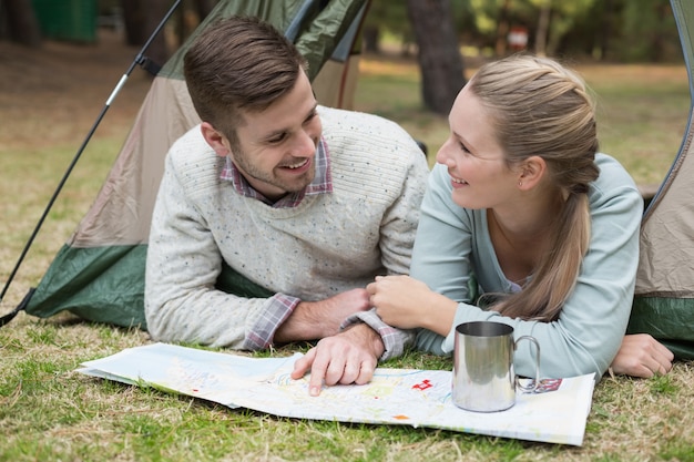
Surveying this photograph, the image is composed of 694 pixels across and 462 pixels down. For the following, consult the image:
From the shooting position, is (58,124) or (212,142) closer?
(212,142)

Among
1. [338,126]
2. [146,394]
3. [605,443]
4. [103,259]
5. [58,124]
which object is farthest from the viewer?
[58,124]

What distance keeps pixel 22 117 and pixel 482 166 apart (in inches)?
324

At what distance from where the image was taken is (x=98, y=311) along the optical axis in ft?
8.78

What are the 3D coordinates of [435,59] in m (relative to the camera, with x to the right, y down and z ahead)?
(0.80, -1.55, 7.53)

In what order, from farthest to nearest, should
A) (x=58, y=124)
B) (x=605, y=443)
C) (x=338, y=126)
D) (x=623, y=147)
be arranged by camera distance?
(x=58, y=124), (x=623, y=147), (x=338, y=126), (x=605, y=443)

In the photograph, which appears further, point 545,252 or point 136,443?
point 545,252

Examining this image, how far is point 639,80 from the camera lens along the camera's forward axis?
44.0 ft

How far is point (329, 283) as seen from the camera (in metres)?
2.44

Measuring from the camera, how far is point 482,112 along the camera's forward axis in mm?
1908

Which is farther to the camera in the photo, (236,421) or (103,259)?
(103,259)

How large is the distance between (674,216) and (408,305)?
0.73 meters

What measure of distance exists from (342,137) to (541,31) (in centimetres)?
1948

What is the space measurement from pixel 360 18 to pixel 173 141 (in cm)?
130

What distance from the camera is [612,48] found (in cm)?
1962

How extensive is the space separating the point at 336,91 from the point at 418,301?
1778 mm

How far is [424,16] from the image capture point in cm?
738

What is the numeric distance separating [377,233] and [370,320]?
29cm

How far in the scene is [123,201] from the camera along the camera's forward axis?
285 centimetres

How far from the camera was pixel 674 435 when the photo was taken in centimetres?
168

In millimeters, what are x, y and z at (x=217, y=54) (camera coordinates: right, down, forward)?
(-319, -435, 2059)

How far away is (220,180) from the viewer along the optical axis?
233cm

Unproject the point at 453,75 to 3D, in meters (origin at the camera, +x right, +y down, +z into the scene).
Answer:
(0.99, -1.43, 7.70)
